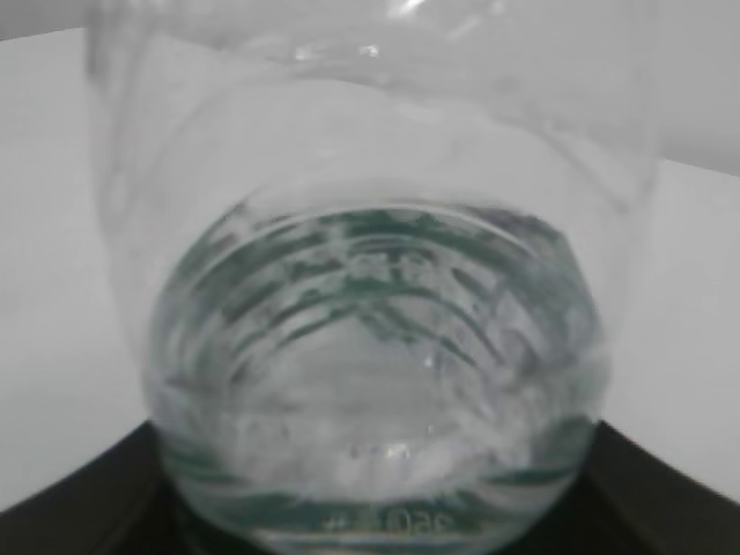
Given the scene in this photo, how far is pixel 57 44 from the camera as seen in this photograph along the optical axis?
63.6cm

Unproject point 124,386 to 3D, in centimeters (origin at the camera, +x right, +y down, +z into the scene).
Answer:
(-8.0, 4.2, 18.4)

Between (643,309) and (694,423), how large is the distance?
0.178 ft

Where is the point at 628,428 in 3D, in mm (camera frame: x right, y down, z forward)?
(73, 49, 163)

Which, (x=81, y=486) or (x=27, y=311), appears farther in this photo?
(x=27, y=311)

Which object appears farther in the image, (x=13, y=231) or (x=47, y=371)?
(x=13, y=231)

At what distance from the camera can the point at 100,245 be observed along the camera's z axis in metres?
0.26

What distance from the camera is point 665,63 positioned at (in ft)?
1.06

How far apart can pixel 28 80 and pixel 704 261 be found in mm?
547

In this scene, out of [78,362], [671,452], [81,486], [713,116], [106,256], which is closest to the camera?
[81,486]

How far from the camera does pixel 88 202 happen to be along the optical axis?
300mm

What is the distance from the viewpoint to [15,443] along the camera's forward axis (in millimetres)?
166

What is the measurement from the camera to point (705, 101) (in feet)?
1.04

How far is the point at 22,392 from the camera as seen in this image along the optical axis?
18.4cm

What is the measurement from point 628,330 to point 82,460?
178 millimetres

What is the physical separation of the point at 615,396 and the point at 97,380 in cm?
16.4

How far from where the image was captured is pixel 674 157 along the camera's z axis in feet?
1.12
